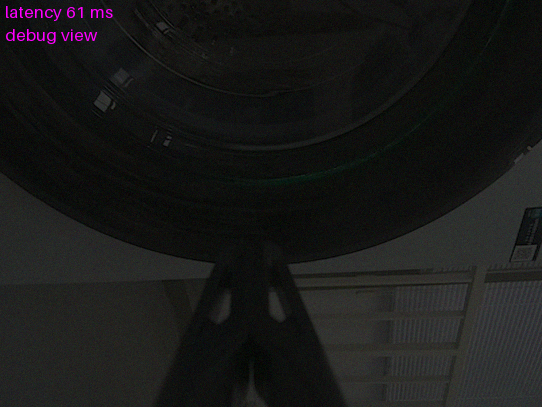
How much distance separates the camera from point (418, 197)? 14.5 in
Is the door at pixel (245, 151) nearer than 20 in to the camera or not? yes
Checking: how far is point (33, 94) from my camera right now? 13.0 in
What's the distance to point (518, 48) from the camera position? 11.9 in
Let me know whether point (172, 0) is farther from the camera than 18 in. no
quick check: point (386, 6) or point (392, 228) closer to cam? point (386, 6)
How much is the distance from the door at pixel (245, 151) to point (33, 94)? 6.1 in
